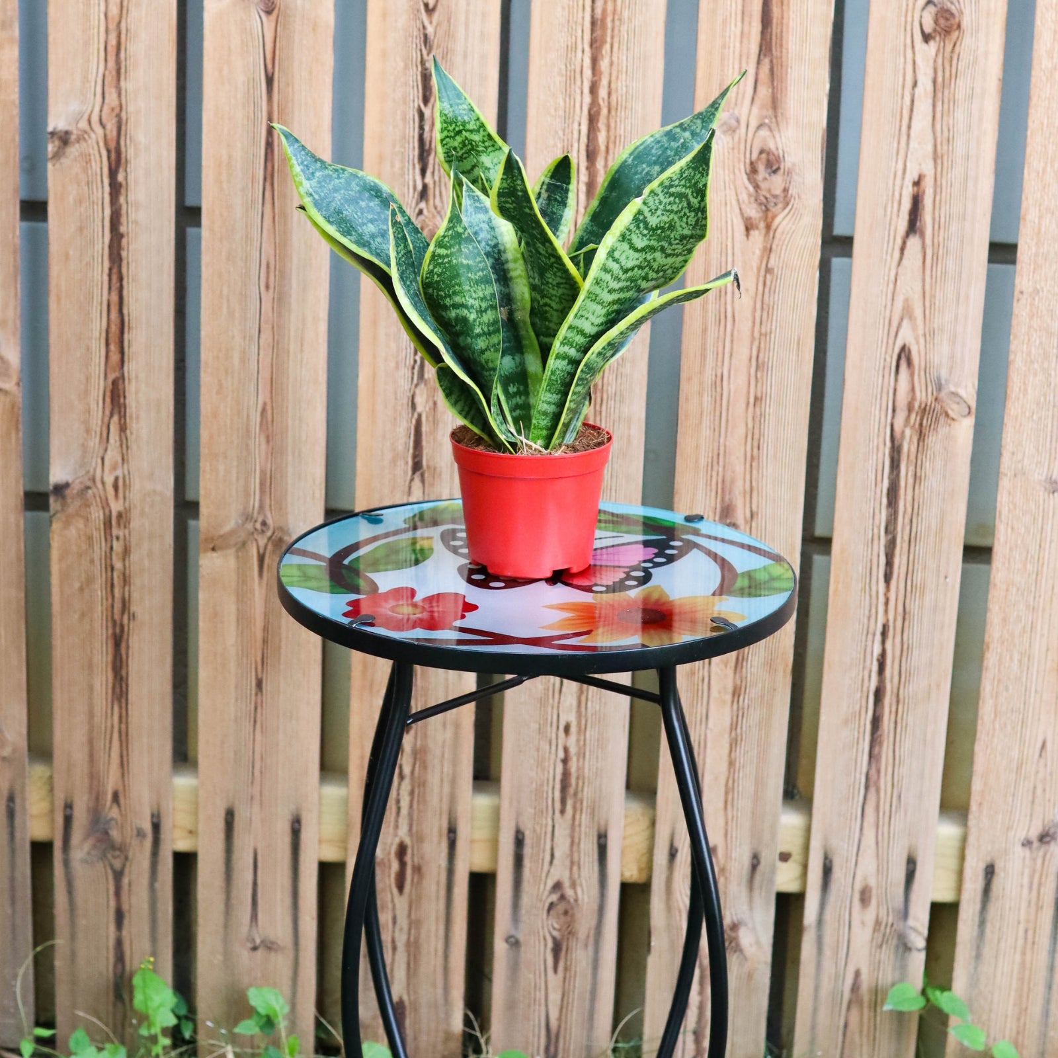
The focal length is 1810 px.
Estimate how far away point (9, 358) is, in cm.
150.4
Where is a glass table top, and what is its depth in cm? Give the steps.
Position in the image: (545, 618)
Opposite edges: (283, 588), (795, 597)
Span in the image = sqrt((795 - 283)^2 + (597 - 588)^2) = 512 px
Physical span: about 33.0 cm
Depth = focal length * physical span / span in the image = 1810 * 33.0 / 512 = 116.7 cm
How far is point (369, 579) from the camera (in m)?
1.195
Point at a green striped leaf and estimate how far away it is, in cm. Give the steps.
Position in the image: (627, 274)
Opposite edges: (530, 439), (712, 137)
Span in the image = sqrt((712 - 530)^2 + (439 - 137)^2) = 353 px
Physical span: about 22.0 cm
Depth = focal length * physical span / span in the image = 1810 * 22.0 / 353 = 112.8 cm
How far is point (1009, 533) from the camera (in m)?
1.456
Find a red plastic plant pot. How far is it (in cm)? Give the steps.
Position in the image: (531, 508)
Opposite edges: (463, 510), (597, 508)
Span in the image = sqrt((597 - 463)^2 + (510 - 508)^2) = 134 px
Physical span: about 8.7 cm
Depth = focal length * physical span / span in the image = 1810 * 8.7 / 134 = 117.5 cm
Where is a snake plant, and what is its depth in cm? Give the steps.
Position in the image: (523, 262)
Opposite edges: (342, 256), (732, 272)
Span in the image = sqrt((732 - 342)^2 + (272 - 256)^2) = 390 px
Physical span: about 25.0 cm
Depth = focal length * physical span / span in the image = 1810 * 25.0 / 390 = 116.0 cm
